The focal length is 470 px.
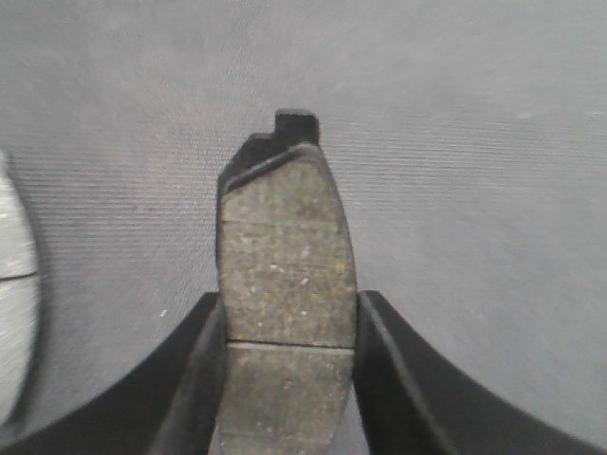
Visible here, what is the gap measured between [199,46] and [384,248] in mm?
141

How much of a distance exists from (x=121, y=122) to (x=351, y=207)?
0.121 meters

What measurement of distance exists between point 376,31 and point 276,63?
65 mm

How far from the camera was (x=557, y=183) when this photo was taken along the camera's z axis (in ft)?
0.939

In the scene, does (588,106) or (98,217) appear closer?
(98,217)

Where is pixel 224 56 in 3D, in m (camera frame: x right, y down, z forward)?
(-0.034, -0.077, 0.240)

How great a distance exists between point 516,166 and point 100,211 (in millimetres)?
232

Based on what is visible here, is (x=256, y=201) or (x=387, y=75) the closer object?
(x=256, y=201)

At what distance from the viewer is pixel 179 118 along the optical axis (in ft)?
0.748

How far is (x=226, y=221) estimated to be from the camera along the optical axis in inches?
4.50

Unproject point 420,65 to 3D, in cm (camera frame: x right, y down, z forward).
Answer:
(7.5, -8.2, 27.3)

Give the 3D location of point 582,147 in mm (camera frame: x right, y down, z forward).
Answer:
(184, -38, 297)

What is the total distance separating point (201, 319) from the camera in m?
0.104

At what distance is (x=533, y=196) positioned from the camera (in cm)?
28.0

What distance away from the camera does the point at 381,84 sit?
10.38 inches

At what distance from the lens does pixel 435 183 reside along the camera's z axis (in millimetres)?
263

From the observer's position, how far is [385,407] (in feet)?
0.298

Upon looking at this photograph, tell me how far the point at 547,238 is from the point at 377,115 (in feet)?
0.412

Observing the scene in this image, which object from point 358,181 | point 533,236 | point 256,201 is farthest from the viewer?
point 533,236

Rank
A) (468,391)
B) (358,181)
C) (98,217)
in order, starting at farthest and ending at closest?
(358,181)
(98,217)
(468,391)

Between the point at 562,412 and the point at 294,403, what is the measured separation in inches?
8.59

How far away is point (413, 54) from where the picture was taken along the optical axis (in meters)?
0.273

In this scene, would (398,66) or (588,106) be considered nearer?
(398,66)
